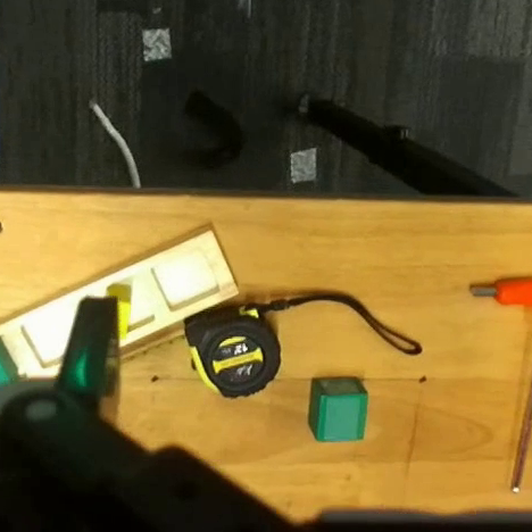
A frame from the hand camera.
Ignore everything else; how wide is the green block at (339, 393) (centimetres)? 4.3 cm
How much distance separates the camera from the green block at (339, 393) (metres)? 0.630 m
